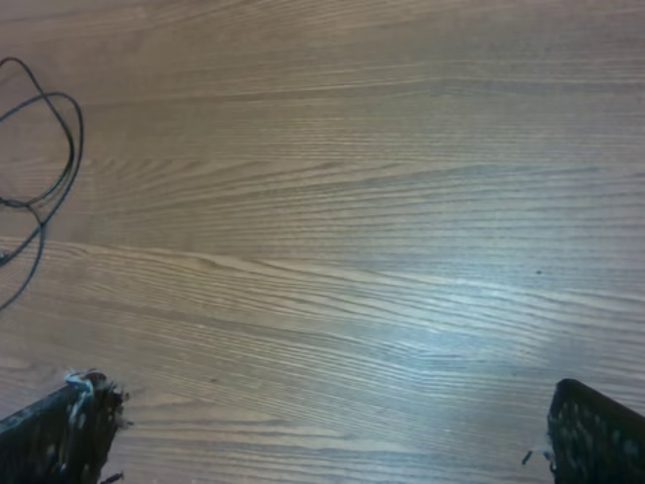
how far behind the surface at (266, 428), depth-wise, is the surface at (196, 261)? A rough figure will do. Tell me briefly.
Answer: Roughly 75 mm.
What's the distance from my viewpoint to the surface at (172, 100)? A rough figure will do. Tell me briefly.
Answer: Close to 609 mm.
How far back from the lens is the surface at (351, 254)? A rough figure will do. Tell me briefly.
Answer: 469 mm or so.
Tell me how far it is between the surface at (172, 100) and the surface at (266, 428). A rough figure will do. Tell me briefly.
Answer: I get 444 mm.
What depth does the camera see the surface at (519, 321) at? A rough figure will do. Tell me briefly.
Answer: Looks like 398 mm.
